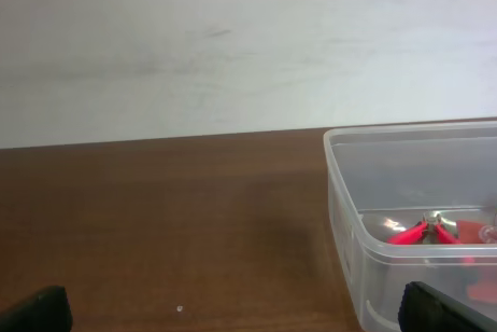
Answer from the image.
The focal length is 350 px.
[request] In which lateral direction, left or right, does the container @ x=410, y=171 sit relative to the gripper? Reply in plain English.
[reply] Relative to the end effector, the container @ x=410, y=171 falls on the right.
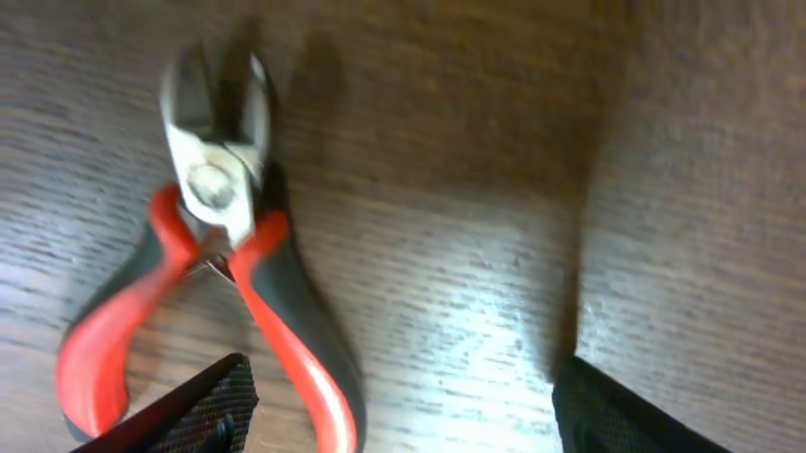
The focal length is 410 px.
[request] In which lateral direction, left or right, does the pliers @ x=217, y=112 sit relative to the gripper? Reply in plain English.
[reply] Relative to the end effector, the pliers @ x=217, y=112 falls on the left.
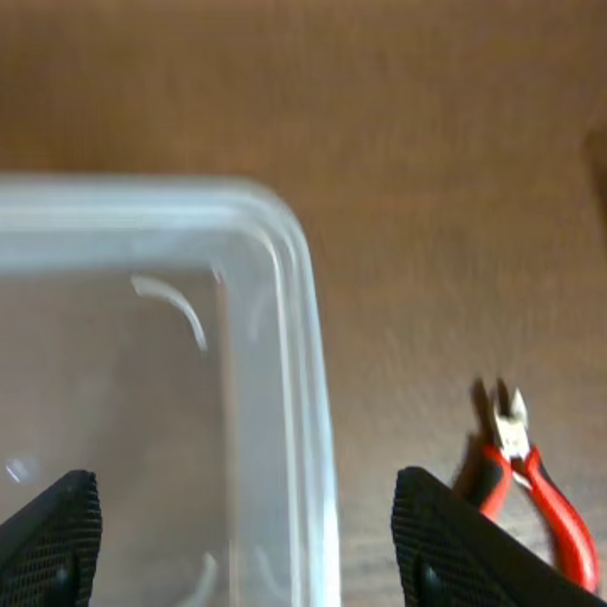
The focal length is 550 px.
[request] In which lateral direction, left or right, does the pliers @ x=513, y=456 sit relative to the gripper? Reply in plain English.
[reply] Relative to the end effector, the pliers @ x=513, y=456 falls on the right.
